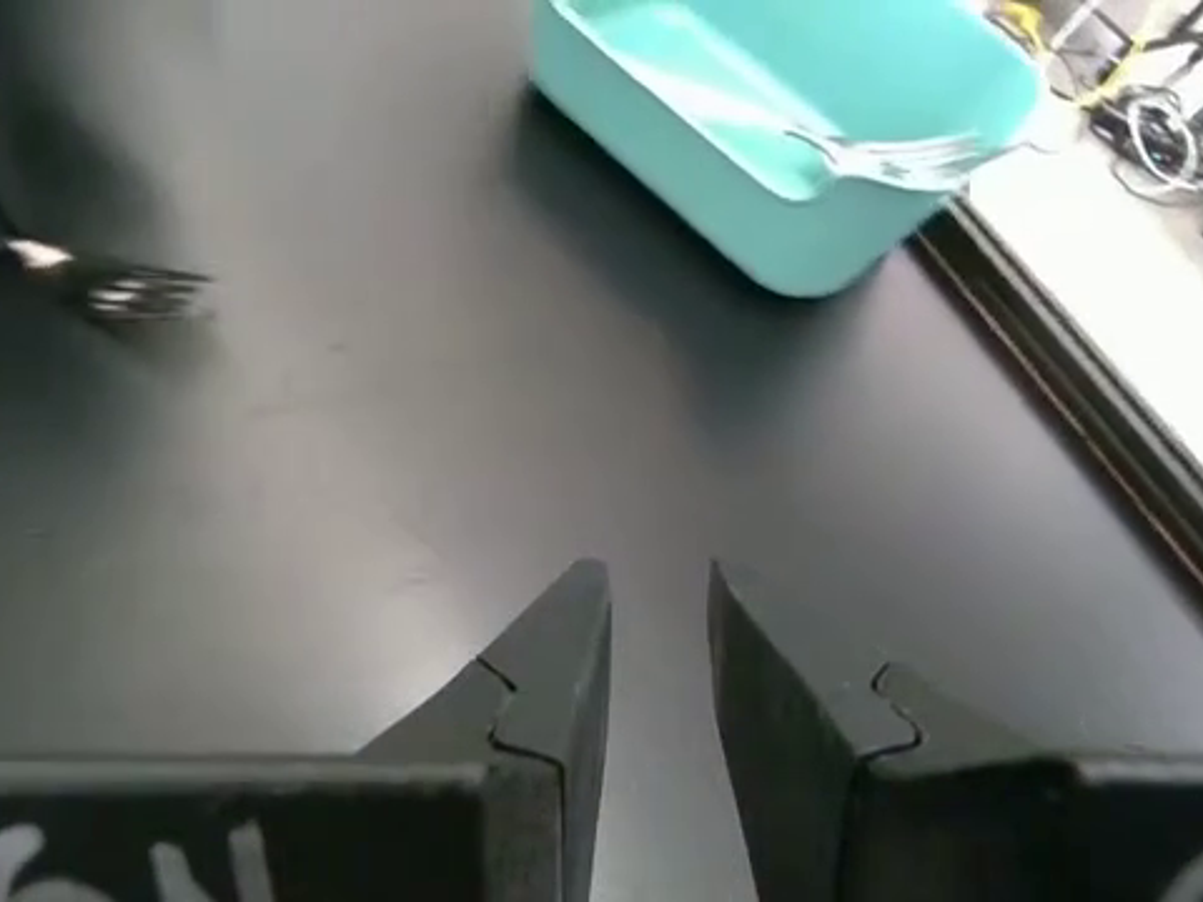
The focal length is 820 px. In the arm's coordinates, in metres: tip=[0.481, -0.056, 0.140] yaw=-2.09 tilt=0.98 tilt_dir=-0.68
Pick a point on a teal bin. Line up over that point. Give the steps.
Teal bin: pixel (888, 71)
Going straight down, the gripper lands at: (504, 798)
Gap right in the picture ≈ 0.151 m
Gap up in the picture ≈ 0.312 m
Picture right, in the arm's axes = (cos(yaw), sin(yaw)) = (cos(-2.09), sin(-2.09)) = (-0.496, -0.868)
Picture up, in the arm's axes = (-sin(yaw), cos(yaw)) = (0.868, -0.496)
Move = gap right × picture right + gap up × picture up = 0.151 × (-0.496, -0.868) + 0.312 × (0.868, -0.496) = (0.196, -0.286) m
New position = tip + move = (0.481, -0.056) + (0.196, -0.286) = (0.677, -0.342) m
Length of the move = √(0.196² + (-0.286)²) = 0.347 m
Lined up already (within 0.02 m)? 0.347 ≥ 0.02, so no
